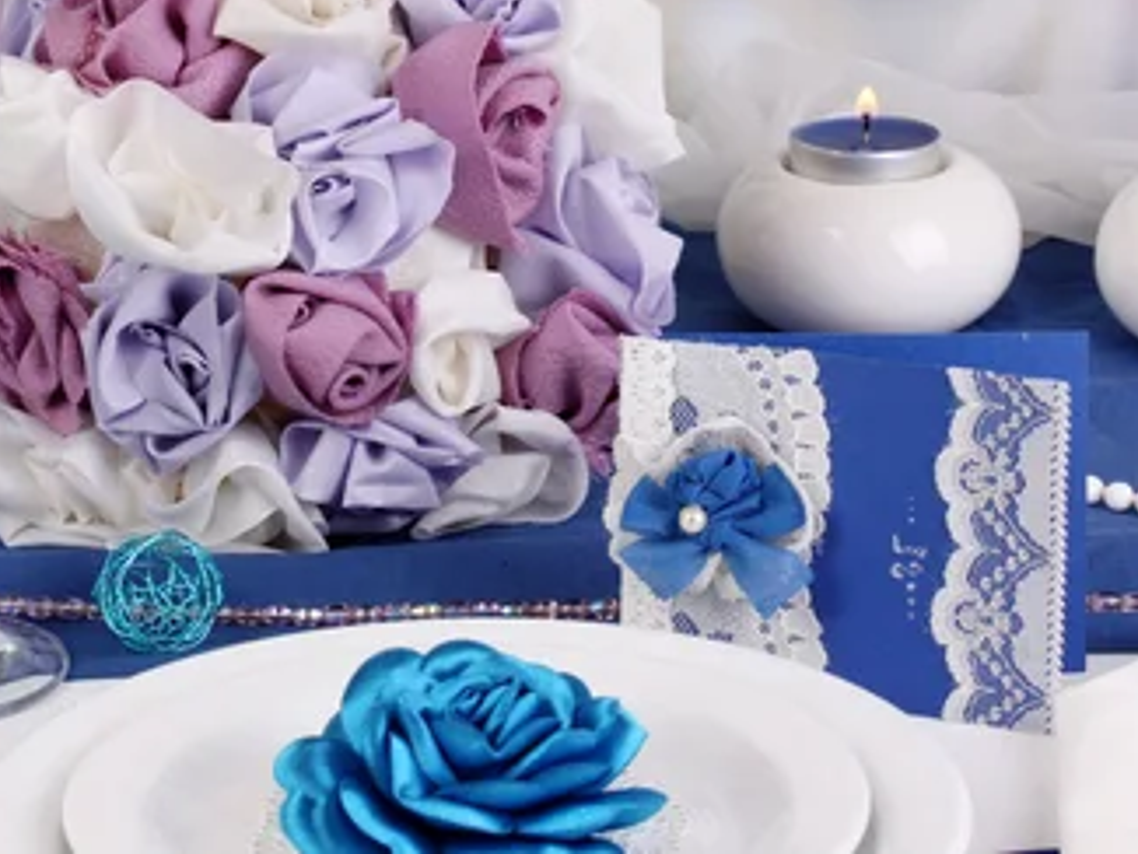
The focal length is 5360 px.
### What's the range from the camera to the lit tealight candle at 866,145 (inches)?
53.4 in.

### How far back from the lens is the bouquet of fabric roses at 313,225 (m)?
1.225 m.

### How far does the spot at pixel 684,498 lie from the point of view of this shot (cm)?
114.6 cm.

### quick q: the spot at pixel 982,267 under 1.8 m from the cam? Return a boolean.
True

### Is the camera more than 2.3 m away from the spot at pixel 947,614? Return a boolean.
False

